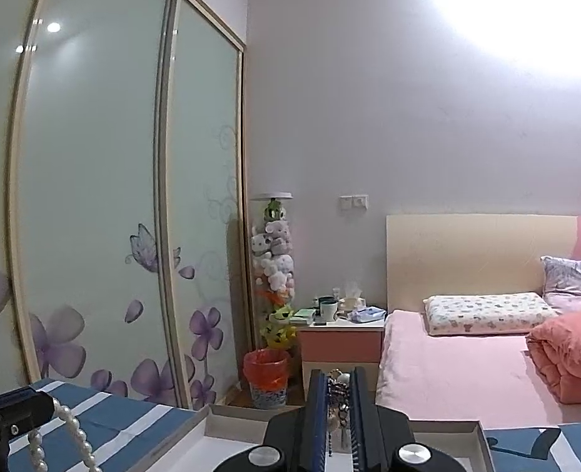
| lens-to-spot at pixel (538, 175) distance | 1.9 m |
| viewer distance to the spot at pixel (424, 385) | 1.2 m |
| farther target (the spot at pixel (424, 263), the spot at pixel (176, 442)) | the spot at pixel (424, 263) |
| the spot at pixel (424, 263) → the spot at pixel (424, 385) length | 1.0 m |
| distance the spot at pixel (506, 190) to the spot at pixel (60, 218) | 2.2 m |
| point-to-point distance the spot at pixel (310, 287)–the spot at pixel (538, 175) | 1.6 m |
